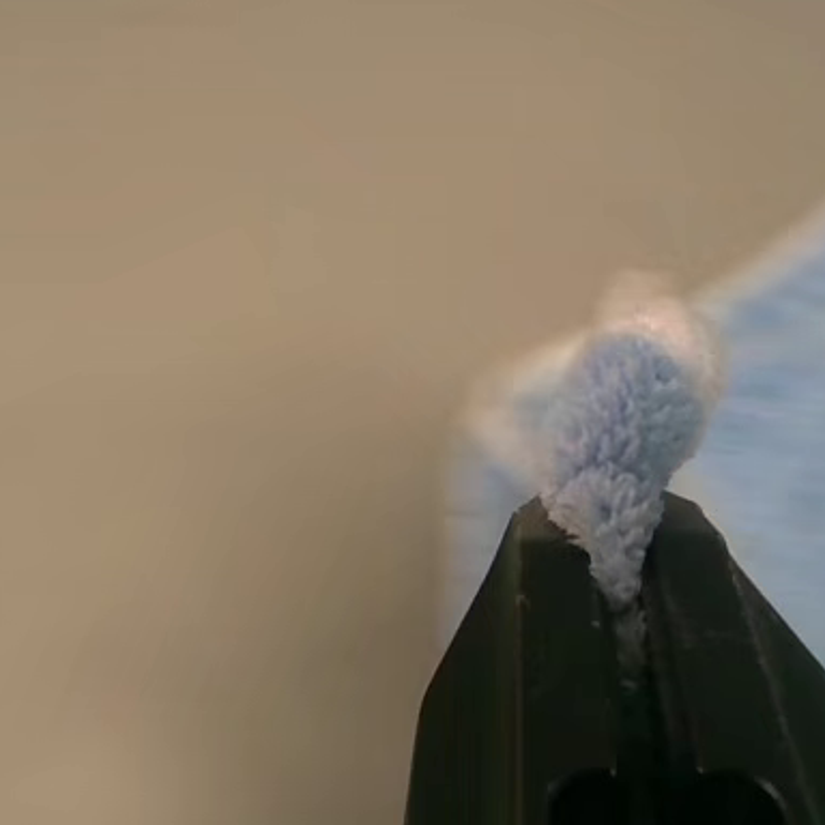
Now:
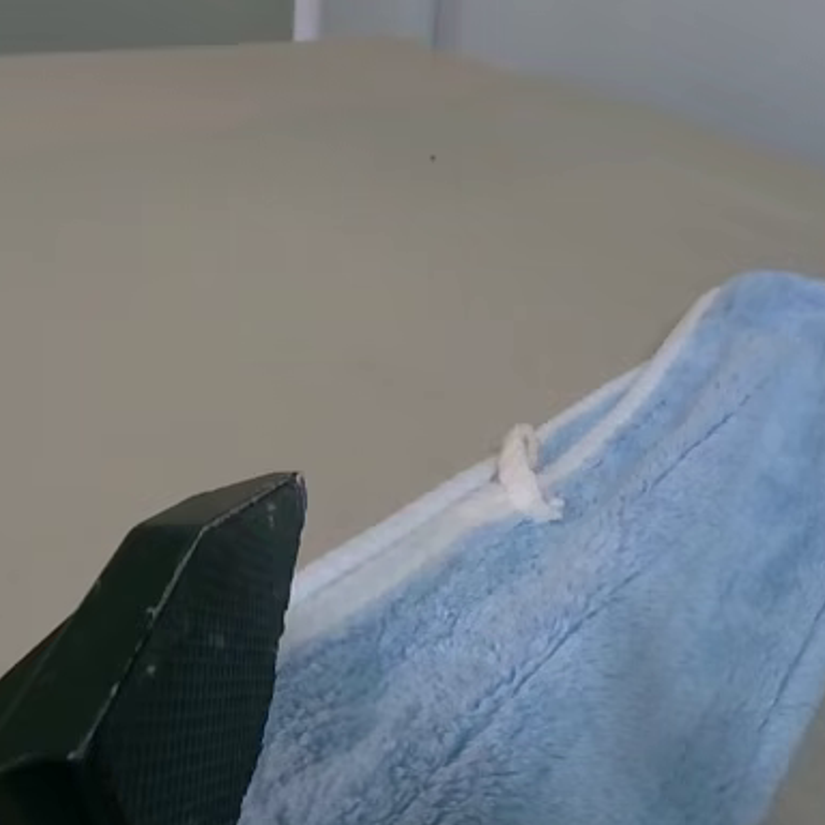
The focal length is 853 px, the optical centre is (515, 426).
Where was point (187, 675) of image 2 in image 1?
on the gripper
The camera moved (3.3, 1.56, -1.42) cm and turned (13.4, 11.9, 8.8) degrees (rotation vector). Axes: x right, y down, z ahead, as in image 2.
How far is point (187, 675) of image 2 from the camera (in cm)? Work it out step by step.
In image 1: it moves with the camera, so can't triangulate
Depth by eye ≈ 6.9 cm
